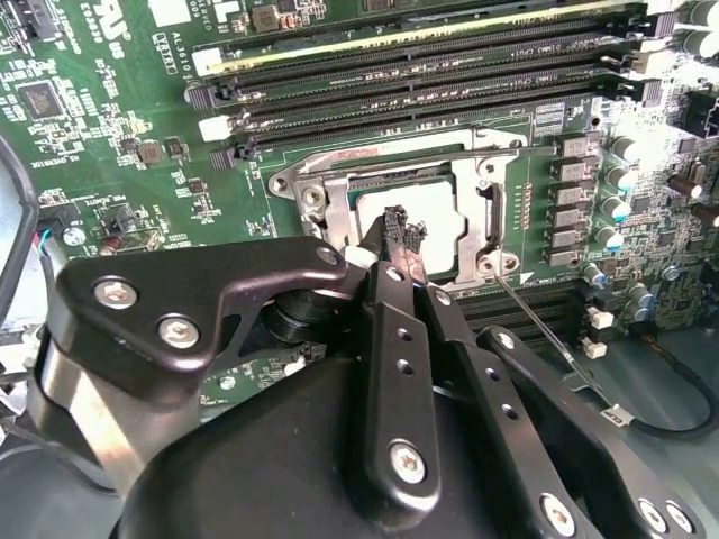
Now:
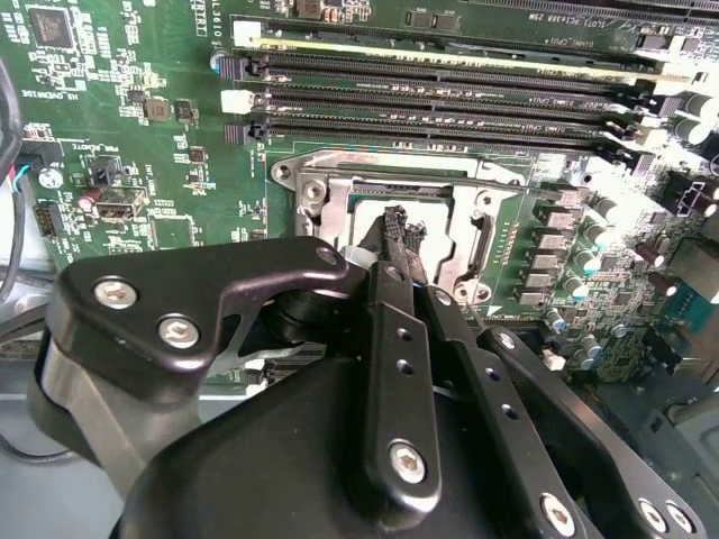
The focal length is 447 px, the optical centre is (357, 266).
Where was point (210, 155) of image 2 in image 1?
[209, 183]
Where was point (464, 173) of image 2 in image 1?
[460, 145]
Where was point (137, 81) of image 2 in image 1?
[126, 130]
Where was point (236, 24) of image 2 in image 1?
[195, 55]
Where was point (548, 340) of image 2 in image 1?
[590, 298]
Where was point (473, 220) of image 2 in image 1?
[481, 191]
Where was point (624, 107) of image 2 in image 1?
[616, 37]
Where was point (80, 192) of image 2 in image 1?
[102, 243]
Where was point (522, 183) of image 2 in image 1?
[525, 142]
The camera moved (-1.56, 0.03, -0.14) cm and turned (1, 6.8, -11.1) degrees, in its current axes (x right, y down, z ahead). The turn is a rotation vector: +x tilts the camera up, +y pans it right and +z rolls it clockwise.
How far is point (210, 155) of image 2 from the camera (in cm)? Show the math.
In image 1: (209, 183)
Lens distortion: small
Corrected for the turn = (209, 183) rotated by (-1, -6.8, 11.1) degrees = (168, 154)
Shift in x = 168 - 210 = -42 px
Pixels from centre = 168 - 357 = -189 px
Depth = (focal length * move right - pixels from centre * move ahead) / shift = (447 * (-1.56) - (-189) * (-0.14)) / (-42) = (-697.32 - 26.46) / (-42) = -723.78 / (-42) = 17.2 cm
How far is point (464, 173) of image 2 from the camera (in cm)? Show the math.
In image 1: (460, 145)
Lens distortion: small
Corrected for the turn = (460, 145) rotated by (-1, -6.8, 11.1) degrees = (425, 172)
Shift in x = 425 - 464 = -39 px
Pixels from centre = 425 - 357 = 68 px
Depth = (focal length * move right - pixels from centre * move ahead) / shift = (447 * (-1.56) - 68 * (-0.14)) / (-39) = (-697.32 - (-9.52)) / (-39) = -687.8 / (-39) = 17.6 cm
